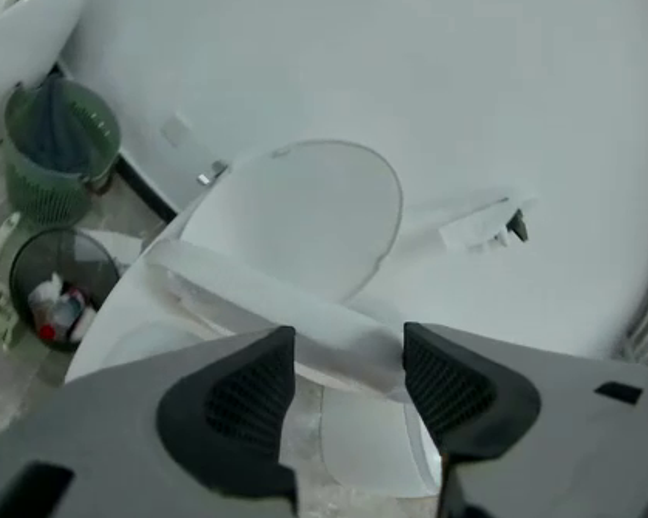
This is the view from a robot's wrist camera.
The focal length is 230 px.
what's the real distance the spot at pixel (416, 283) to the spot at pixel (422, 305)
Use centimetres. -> 17.5 centimetres
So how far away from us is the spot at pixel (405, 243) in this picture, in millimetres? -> 856 millimetres
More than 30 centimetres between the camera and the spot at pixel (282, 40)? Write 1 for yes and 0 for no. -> 1
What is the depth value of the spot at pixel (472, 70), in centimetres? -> 43.6 centimetres
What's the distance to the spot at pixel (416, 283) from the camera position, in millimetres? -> 999 millimetres
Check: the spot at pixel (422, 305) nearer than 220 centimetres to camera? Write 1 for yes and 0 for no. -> 1
